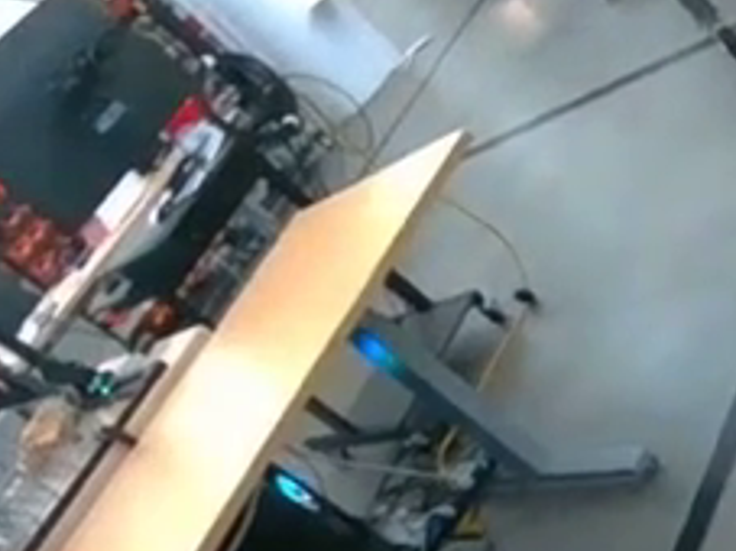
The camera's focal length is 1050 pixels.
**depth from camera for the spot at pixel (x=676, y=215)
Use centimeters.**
Roughly 286.6 cm.

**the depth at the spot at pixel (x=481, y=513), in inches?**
It's roughly 103.4 in from the lens.

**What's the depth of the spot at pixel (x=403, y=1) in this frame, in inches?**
245.3 in.

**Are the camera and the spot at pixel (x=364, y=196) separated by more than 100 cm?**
yes

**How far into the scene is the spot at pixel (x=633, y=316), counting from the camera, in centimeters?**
Approximately 268.3 cm.

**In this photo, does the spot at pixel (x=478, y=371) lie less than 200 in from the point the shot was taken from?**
yes

